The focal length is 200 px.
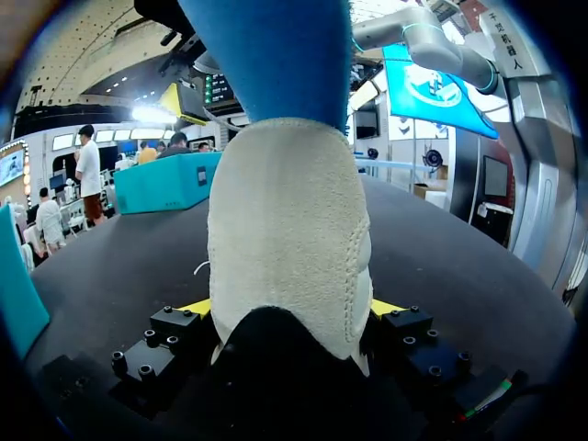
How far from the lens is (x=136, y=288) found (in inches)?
6.02

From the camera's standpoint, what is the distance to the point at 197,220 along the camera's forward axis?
1.156 ft

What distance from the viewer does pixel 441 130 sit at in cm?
228.4

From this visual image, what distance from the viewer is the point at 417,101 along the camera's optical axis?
0.97m

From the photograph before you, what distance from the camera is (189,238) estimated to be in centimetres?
27.6

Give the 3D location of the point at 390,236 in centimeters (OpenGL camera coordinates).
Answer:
(14.4, -1.7, -26.0)

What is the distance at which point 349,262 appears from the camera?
0.06 meters

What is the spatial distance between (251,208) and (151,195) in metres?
0.52

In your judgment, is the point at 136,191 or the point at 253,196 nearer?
the point at 253,196

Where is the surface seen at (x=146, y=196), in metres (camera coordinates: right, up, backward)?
(-0.404, 0.081, -0.425)

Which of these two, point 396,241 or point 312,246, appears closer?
point 312,246

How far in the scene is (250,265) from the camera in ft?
0.20

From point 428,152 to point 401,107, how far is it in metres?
1.84

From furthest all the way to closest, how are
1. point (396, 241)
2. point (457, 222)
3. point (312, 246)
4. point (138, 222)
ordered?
1. point (138, 222)
2. point (457, 222)
3. point (396, 241)
4. point (312, 246)

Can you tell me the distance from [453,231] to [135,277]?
0.49 meters

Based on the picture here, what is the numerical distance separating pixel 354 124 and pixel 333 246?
6.14 meters

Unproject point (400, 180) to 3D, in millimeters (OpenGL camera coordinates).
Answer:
(2396, 994, -3764)

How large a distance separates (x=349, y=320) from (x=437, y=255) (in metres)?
0.22

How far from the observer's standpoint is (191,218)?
37.2cm

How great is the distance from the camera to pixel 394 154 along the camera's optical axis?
400.8cm

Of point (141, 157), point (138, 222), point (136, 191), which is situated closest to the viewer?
point (138, 222)

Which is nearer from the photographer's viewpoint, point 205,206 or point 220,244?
point 220,244

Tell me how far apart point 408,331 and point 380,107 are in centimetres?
580.9
